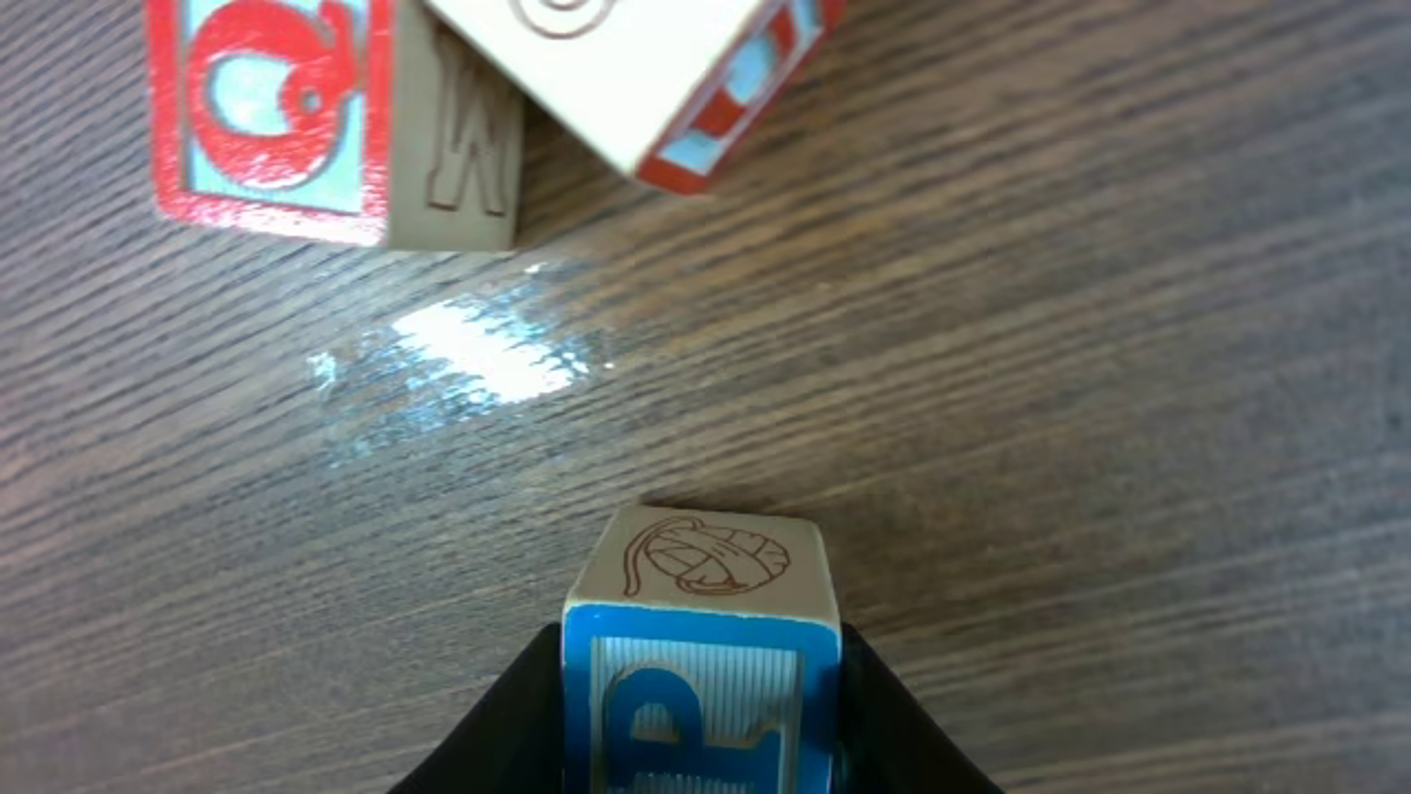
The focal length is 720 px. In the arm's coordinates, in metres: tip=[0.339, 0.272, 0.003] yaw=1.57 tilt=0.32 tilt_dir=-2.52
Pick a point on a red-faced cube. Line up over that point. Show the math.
Red-faced cube: pixel (658, 73)
Going straight down, the gripper lands at: (697, 657)
Error right in the image ≈ 0.000 m
Error up in the image ≈ 0.068 m
Image right, in the arm's axes = (cos(yaw), sin(yaw)) = (cos(1.57), sin(1.57)) = (0.001, 1.000)
Image up, in the arm's axes = (-sin(yaw), cos(yaw)) = (-1.000, 0.001)
Move = error right · image right + error up · image up = 0.000 · (0.001, 1.000) + 0.068 · (-1.000, 0.001) = (-0.068, 0.000) m
Goal = tip + move = (0.339, 0.272) + (-0.068, 0.000) = (0.271, 0.272) m
Distance to move = √((-0.068)² + 0.000²) = 0.068 m
Lined up to begin with (within 0.02 m)? 0.068 ≥ 0.02, so no
